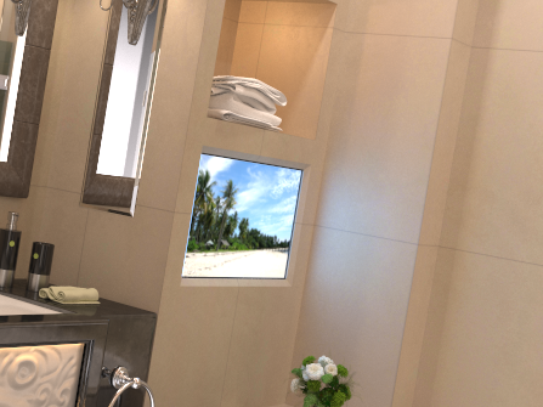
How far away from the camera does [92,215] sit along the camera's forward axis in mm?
3102

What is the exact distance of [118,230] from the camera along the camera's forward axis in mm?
3046

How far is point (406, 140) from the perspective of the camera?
3430 mm

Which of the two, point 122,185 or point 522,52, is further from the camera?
point 522,52

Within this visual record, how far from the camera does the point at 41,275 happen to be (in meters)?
2.95

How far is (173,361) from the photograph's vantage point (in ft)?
9.98

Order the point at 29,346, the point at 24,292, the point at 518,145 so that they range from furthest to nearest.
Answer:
the point at 518,145 → the point at 24,292 → the point at 29,346

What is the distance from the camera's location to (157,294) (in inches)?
116

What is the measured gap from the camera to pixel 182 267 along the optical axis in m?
3.02

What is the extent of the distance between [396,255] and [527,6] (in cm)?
86

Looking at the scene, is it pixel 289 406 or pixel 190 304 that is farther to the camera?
pixel 289 406

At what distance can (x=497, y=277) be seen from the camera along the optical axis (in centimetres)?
341

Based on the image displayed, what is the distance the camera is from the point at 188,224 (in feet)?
9.87

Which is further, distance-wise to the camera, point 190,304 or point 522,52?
point 522,52

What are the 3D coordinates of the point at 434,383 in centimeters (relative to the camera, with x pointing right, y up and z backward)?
(51, -57, -349)

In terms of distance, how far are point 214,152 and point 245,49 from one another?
720mm

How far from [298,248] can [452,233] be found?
0.49 m

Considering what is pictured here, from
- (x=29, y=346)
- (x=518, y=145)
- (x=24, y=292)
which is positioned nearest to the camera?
(x=29, y=346)

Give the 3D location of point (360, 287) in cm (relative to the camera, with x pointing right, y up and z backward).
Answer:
(28, -27, -348)

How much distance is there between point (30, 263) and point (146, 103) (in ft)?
1.81

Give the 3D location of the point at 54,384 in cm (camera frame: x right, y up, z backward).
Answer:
(-53, -44, -261)

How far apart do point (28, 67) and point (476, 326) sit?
5.20 ft

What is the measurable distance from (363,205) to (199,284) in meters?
0.67
